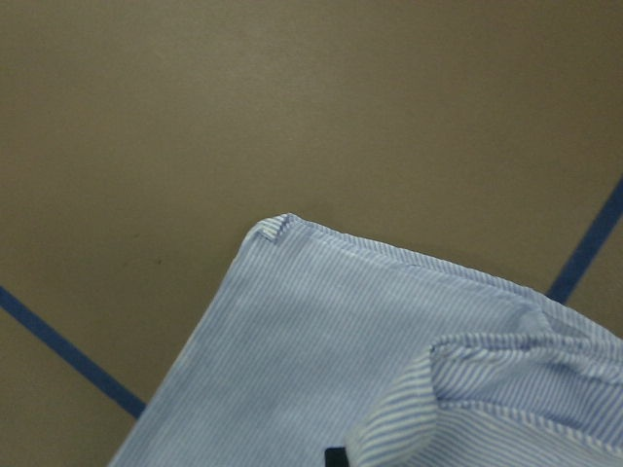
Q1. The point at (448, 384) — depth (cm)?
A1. Approximately 20.9 cm

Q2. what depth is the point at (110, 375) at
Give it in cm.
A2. Approximately 25.8 cm

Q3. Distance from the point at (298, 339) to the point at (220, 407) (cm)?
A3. Approximately 5.6 cm

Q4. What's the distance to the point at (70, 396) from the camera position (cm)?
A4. Approximately 26.1 cm

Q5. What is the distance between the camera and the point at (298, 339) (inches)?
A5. Approximately 9.4 in

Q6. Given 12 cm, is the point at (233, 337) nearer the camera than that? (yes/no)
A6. No

